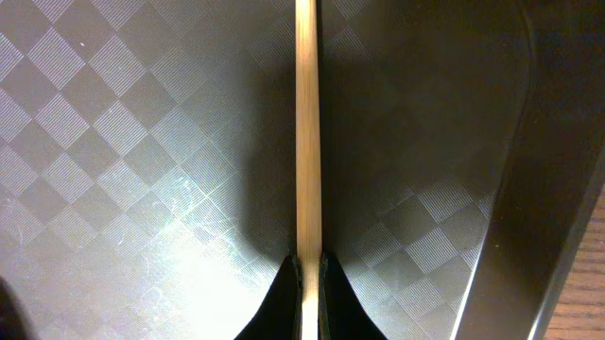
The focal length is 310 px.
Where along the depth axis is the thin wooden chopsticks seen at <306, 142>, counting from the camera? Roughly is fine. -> Roughly 86 mm from the viewpoint.
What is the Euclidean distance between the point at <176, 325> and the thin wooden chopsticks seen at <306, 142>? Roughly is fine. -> That's roughly 80 mm.
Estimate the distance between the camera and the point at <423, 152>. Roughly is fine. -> Somewhere near 87 mm.
